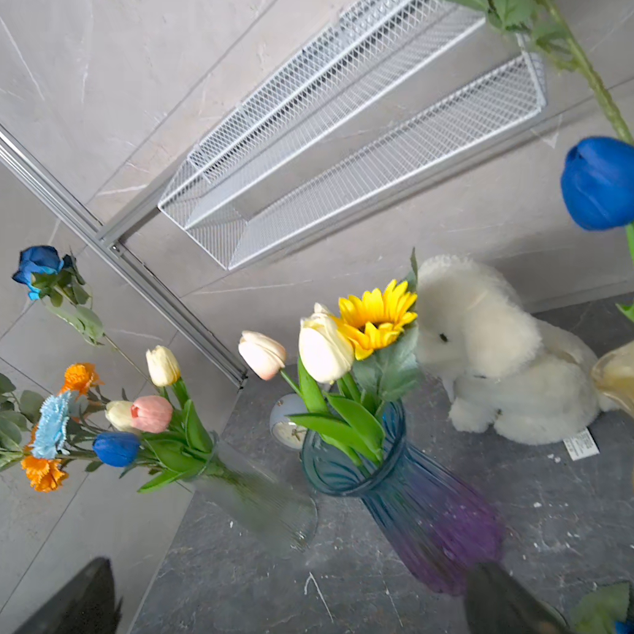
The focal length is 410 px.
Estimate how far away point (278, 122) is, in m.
0.50
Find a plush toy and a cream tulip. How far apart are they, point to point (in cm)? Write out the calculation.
Plush toy: at (513, 367), depth ≈ 35.8 cm
Cream tulip: at (325, 349), depth ≈ 28.0 cm
Offset across the image ≈ 17.0 cm
Depth offset = 35.8 − 28.0 = 7.8 cm
Total distance = √(offset across the image² + depth offset²) = √(17.0² + 7.8²) = 18.7 cm
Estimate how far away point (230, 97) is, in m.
0.53
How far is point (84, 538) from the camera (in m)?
0.74
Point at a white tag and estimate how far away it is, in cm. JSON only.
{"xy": [579, 444], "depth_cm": 43.3}
